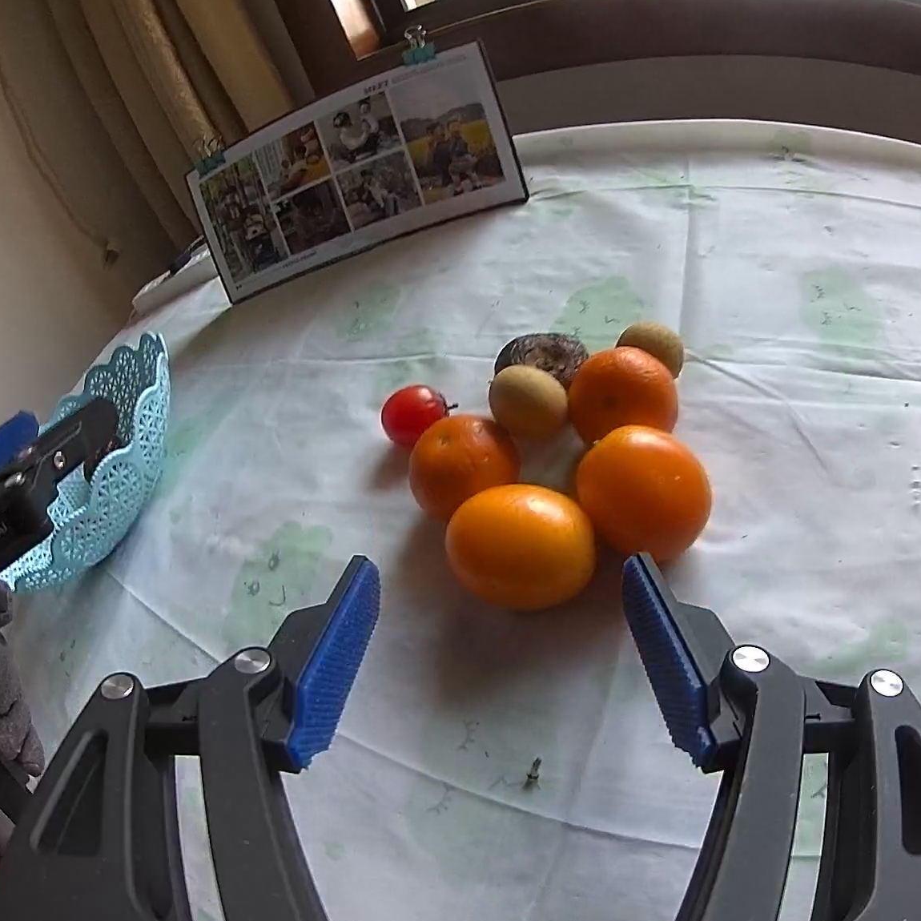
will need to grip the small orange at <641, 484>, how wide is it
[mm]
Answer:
40 millimeters.
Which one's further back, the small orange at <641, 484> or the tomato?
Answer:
The tomato.
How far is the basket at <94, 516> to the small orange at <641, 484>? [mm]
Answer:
252 millimeters.
